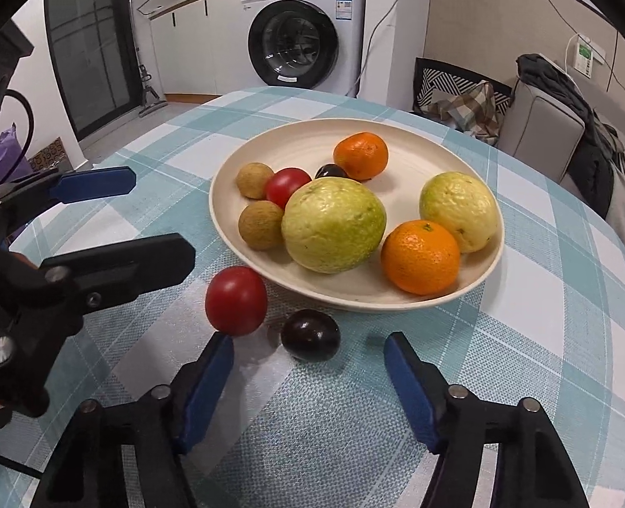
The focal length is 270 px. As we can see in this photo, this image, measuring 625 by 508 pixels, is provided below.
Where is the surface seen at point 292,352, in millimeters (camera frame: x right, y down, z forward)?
(-9, 42, 110)

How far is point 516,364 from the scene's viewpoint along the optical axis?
0.11 metres

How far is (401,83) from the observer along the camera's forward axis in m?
1.04

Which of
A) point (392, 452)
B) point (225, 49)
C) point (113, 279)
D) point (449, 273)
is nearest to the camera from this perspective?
point (113, 279)

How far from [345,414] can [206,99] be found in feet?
6.82

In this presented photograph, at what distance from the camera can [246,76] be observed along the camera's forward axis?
131.0cm

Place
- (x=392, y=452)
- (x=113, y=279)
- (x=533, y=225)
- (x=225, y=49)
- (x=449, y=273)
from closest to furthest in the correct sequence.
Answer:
(x=113, y=279) < (x=392, y=452) < (x=449, y=273) < (x=533, y=225) < (x=225, y=49)

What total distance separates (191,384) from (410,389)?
2.87 inches

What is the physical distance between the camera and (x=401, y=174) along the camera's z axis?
212 millimetres

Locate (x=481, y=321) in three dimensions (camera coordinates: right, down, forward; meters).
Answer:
(0.097, 0.037, 0.131)

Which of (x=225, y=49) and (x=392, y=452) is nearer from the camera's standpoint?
(x=392, y=452)

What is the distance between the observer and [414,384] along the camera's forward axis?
0.08 metres

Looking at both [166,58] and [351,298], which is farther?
[166,58]

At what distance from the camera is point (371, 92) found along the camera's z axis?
0.99m

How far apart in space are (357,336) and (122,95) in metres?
2.49

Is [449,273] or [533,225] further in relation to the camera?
[533,225]

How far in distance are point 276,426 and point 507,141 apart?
1.14 meters

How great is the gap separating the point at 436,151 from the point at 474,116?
48.94 inches

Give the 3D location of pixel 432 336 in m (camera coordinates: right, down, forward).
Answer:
(0.063, 0.042, 0.127)

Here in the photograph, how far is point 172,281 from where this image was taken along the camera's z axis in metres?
0.09

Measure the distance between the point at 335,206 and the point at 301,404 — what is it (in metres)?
0.09

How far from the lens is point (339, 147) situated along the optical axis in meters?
0.19

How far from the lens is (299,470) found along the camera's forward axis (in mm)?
86
